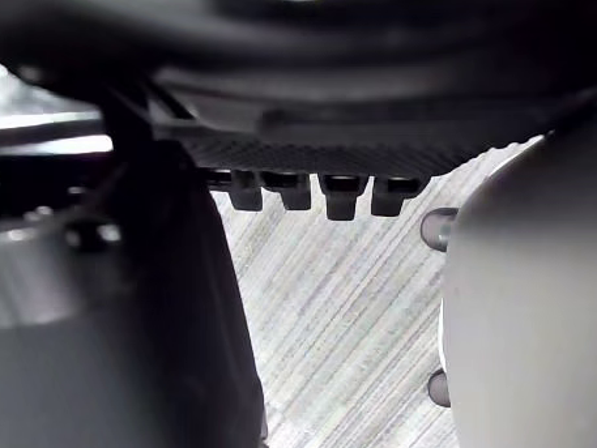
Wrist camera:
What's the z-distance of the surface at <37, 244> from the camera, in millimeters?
51 millimeters
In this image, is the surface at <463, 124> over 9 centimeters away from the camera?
nope
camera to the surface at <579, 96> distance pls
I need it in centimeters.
5.5 centimeters
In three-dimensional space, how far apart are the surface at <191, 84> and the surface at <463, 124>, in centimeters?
4.0 centimeters
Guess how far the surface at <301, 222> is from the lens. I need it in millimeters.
583 millimeters
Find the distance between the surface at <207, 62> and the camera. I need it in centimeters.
5.4 centimeters
